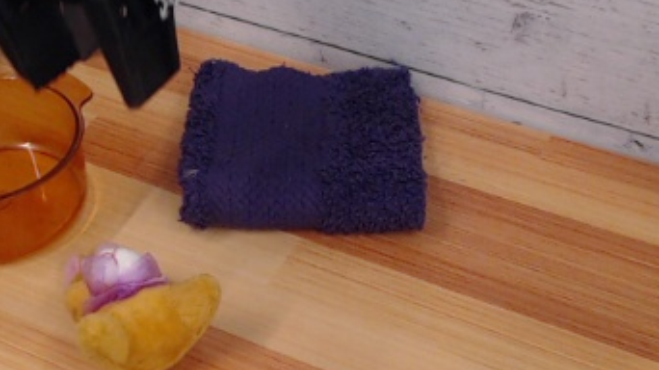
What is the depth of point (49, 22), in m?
0.45
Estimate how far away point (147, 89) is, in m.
0.42
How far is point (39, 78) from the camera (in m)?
0.46
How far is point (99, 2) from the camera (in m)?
0.39
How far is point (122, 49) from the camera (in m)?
0.40
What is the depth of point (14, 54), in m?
0.45
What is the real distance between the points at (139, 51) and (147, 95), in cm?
1.6
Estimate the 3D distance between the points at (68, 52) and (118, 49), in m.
0.07
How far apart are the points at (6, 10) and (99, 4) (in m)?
0.06
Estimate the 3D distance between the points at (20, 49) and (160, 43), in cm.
6.0
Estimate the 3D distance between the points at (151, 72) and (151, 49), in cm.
0.8
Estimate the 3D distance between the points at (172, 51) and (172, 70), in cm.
0.9
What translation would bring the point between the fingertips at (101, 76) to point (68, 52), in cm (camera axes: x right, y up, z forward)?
-1.6, 1.2, 1.8
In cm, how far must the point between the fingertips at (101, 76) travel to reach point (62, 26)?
3.0
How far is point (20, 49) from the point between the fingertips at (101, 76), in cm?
3.2
